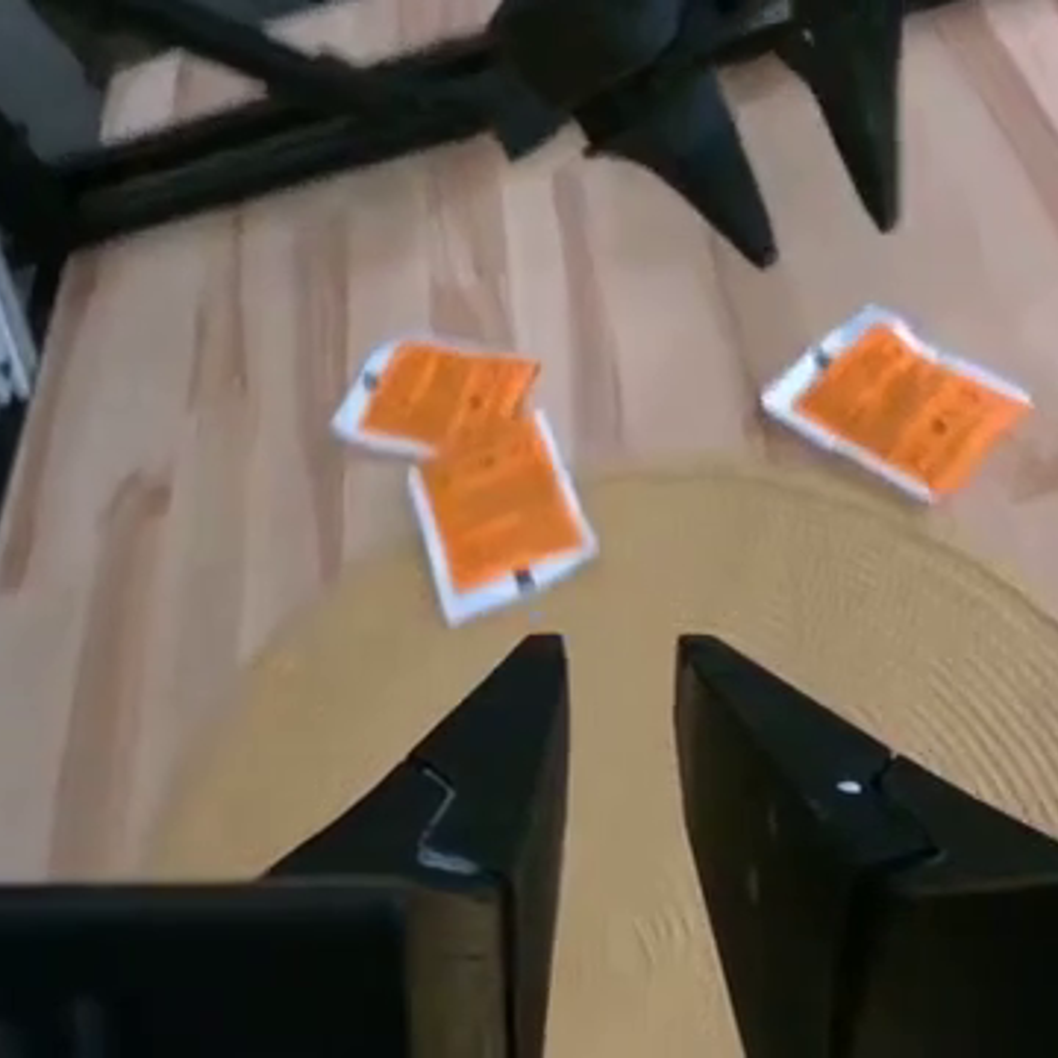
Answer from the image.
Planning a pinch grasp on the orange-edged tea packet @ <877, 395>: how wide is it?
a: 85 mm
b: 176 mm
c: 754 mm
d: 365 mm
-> a
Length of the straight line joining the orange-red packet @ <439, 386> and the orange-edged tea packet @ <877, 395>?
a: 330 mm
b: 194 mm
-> b
